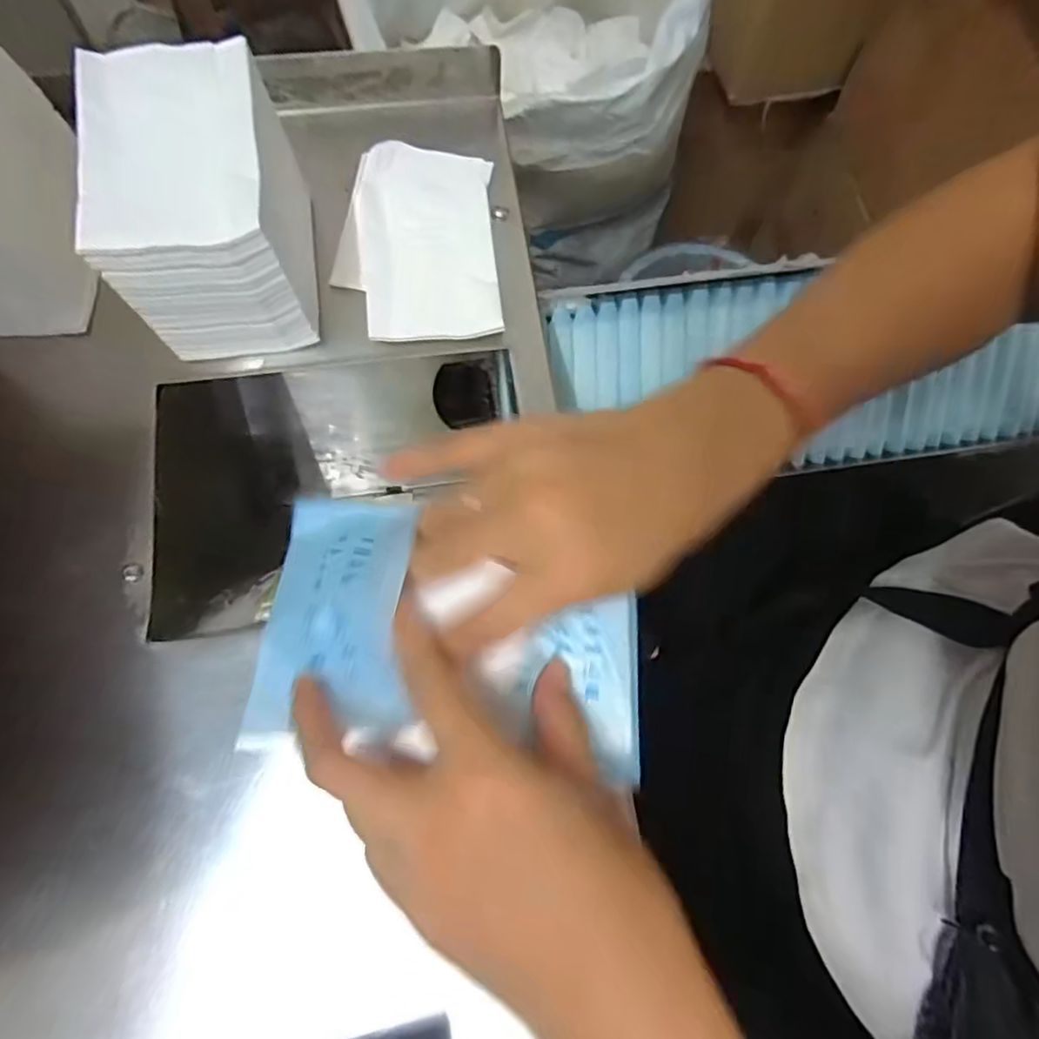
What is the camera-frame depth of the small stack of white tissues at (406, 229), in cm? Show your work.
Edge pixels: (401, 141), (401, 342)
Real span parallel to the image plane: about 10.6 cm
Span in the image = 342 - 141 = 201 px
Focal length: about 610 px
Distance from the camera = focal length * real span / span in the image = 610 * 10.6 / 201 = 32.2 cm
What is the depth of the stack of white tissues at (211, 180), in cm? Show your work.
Edge pixels: (195, 44), (195, 360)
Real span parallel to the image plane: about 14.2 cm
Span in the image = 360 - 44 = 316 px
Distance from the camera = focal length * real span / span in the image = 610 * 14.2 / 316 = 27.4 cm
